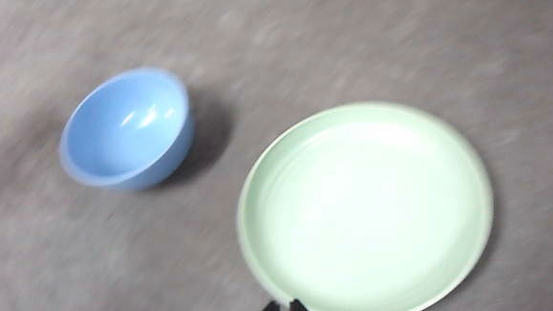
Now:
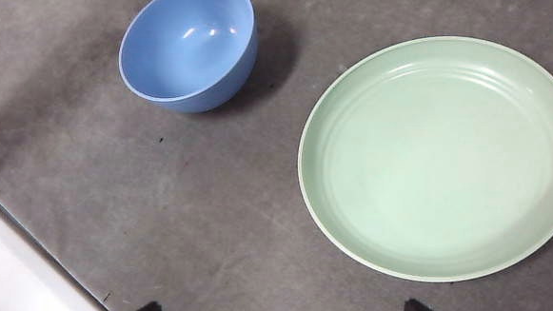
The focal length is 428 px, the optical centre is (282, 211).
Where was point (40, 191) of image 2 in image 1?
out of view
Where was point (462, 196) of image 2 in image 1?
[386, 240]
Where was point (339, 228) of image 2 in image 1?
[283, 282]
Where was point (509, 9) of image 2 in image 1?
[409, 76]
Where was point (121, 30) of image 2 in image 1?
[64, 120]
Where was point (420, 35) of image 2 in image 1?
[336, 105]
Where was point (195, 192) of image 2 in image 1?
[146, 263]
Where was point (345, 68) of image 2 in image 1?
[273, 138]
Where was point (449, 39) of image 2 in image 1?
[358, 107]
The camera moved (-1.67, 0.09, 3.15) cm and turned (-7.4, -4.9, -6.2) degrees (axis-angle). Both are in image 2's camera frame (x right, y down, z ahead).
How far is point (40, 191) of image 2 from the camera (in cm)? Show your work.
Match in image 1: out of view, so can't triangulate
Estimated depth ≈ 44.8 cm
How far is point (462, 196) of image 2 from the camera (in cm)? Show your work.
Match in image 1: (386, 240)
Lens distortion: small
With the camera's turn undone = (386, 240) rotated by (7.4, 4.9, 6.2) degrees = (425, 198)
Shift in x = 425 − 462 = -37 px
Pixels from centre = 425 − 282 = 143 px
Depth = (focal length × move right − pixels from centre × move ahead) / shift = (428 × (-1.67) − 143 × 3.15) / (-37) = (-714.76 − 450.45) / (-37) = -1165.21 / (-37) = 31.5 cm
